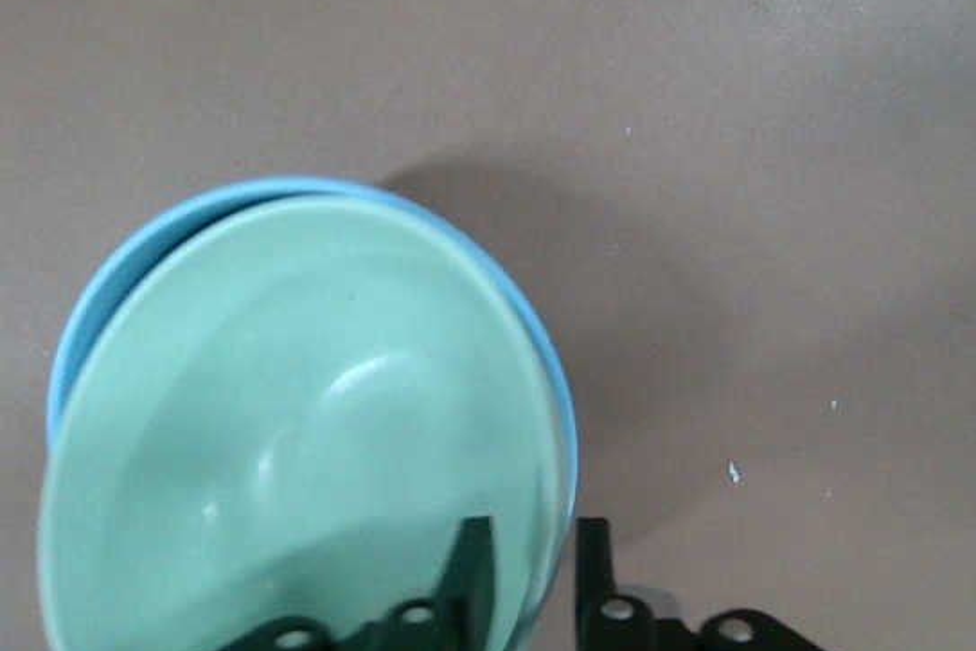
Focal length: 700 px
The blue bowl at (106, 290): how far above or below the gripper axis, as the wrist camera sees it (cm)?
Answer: up 6.2cm
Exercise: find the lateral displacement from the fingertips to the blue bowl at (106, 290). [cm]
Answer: left 10.3cm
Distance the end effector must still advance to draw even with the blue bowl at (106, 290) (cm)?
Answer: ~1.0cm
